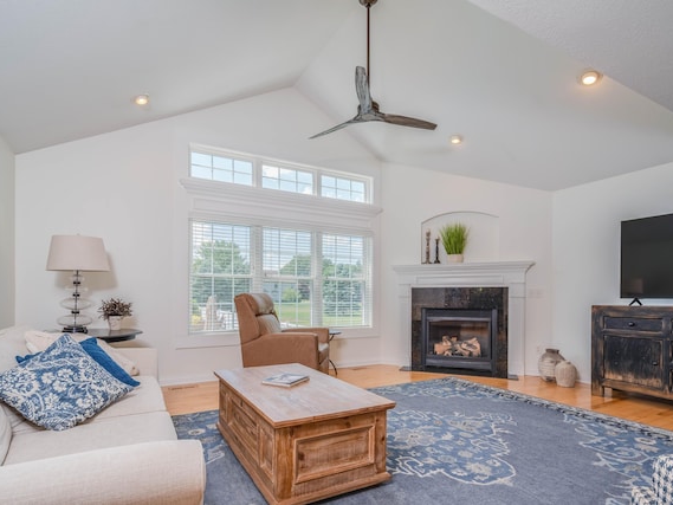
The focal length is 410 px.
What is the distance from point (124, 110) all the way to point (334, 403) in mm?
3290

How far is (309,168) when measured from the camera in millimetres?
5342

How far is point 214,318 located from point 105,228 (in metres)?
1.46

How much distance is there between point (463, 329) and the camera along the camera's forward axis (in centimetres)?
531

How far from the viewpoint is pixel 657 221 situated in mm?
3875

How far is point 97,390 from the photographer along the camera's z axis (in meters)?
2.00

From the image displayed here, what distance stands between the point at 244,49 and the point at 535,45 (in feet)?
7.84

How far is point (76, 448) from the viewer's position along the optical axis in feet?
5.25

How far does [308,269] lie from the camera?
5263 millimetres

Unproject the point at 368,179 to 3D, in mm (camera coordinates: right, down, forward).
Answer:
(452, -1042, 5819)

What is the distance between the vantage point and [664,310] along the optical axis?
3.61 meters

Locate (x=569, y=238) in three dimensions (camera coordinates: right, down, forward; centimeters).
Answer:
(272, -16, 482)

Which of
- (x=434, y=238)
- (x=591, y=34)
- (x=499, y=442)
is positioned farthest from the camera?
(x=434, y=238)

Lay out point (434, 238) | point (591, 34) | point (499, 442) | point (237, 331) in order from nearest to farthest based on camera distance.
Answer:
1. point (591, 34)
2. point (499, 442)
3. point (237, 331)
4. point (434, 238)

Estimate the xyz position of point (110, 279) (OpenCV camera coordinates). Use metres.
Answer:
(-2.25, 0.27, 4.02)

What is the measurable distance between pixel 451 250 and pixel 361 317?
1514 millimetres

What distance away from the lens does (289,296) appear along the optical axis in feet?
16.8

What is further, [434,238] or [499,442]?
[434,238]

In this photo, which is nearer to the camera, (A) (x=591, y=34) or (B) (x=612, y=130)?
(A) (x=591, y=34)

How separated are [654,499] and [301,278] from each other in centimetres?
431

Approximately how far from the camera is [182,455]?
1.11m

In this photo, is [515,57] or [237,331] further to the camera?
[237,331]

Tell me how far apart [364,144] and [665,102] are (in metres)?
3.46
